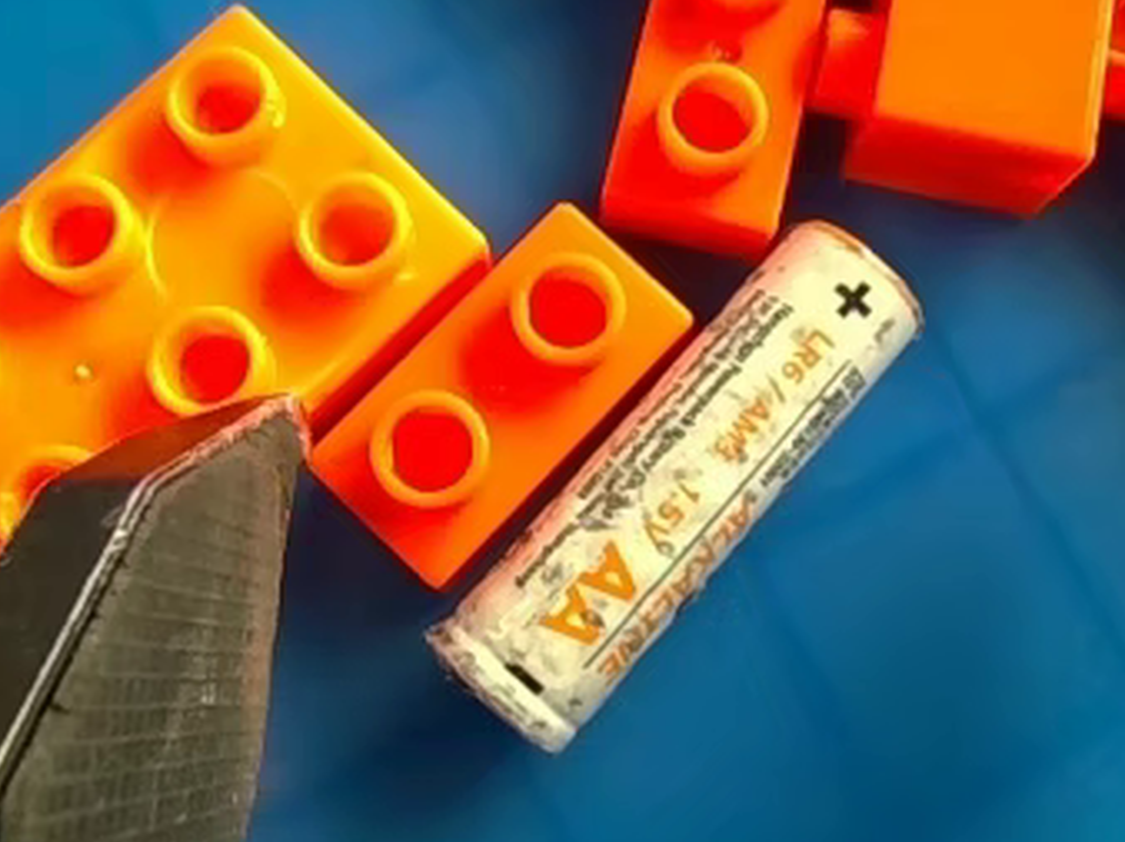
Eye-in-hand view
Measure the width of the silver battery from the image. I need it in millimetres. approx. 13mm
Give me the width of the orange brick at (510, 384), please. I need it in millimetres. approx. 16mm
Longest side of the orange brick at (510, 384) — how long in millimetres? approx. 31mm
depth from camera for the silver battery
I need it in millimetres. approx. 106mm
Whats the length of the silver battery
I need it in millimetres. approx. 49mm
